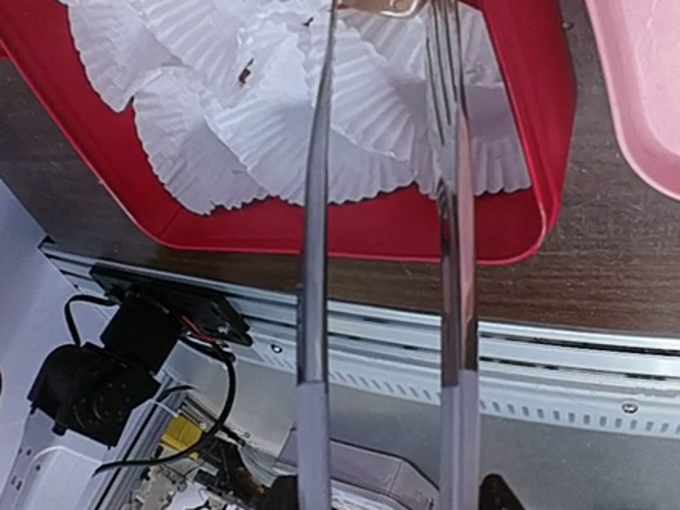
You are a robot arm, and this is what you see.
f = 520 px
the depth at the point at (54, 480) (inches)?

Approximately 13.9 inches.

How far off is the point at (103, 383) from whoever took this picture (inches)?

Approximately 15.2 inches.

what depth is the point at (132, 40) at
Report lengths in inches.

Approximately 7.5 inches.

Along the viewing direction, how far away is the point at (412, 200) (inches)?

Approximately 7.0 inches.

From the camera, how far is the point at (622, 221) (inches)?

Approximately 7.4 inches.

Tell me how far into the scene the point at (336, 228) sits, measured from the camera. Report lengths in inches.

Approximately 7.3 inches.

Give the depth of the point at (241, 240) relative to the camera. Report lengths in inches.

Approximately 8.2 inches.

